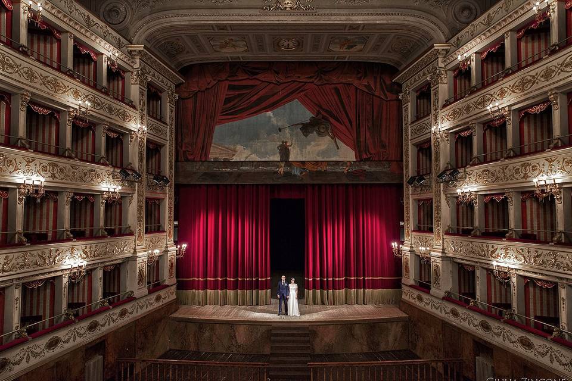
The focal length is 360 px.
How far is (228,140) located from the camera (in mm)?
15703

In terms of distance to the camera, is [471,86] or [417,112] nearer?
[471,86]

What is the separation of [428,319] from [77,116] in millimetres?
12774

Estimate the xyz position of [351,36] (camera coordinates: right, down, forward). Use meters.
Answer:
(2.48, -5.89, 13.78)

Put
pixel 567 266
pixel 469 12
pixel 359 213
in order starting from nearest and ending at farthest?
pixel 567 266 → pixel 469 12 → pixel 359 213

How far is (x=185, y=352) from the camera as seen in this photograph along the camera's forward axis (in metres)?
13.5

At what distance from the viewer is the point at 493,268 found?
10109 mm

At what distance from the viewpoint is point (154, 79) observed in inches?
536

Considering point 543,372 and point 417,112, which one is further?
point 417,112

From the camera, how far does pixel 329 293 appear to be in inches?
609

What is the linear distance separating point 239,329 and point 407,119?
10581mm

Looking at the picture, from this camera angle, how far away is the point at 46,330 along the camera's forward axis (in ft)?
28.2

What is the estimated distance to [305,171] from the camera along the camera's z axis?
15.4m

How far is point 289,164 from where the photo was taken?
15422 mm

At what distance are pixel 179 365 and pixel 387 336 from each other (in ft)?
24.8

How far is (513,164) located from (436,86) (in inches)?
172

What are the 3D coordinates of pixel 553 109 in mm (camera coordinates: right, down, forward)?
(6304, -1919, 8539)

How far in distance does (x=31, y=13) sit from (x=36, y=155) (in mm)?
3426

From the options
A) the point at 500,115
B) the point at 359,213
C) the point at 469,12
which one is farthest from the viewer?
the point at 359,213

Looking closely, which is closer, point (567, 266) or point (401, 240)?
point (567, 266)

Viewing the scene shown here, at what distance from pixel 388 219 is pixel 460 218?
3976mm

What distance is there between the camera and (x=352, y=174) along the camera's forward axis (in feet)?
50.6

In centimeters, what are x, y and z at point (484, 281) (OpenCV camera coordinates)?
(583, 267, 1062)
